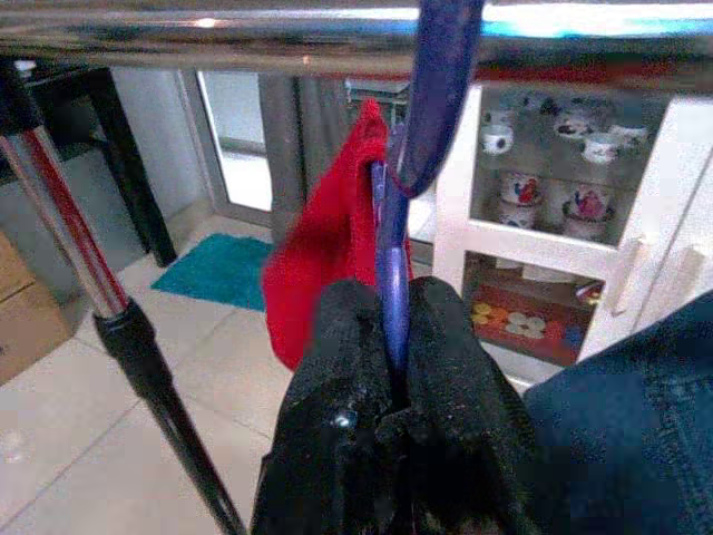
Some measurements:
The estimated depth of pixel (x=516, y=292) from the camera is 85.0 centimeters.
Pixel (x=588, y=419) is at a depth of 31.7 centimeters.
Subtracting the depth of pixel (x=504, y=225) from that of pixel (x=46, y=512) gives 12.8 centimeters.
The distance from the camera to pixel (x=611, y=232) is 66.6 centimeters.
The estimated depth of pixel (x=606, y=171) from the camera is 64.0 centimeters.
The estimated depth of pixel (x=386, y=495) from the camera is 5.9 centimeters.
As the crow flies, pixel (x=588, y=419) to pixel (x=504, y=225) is 45.2 centimeters.
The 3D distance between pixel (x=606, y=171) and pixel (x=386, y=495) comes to 69.9 centimeters.
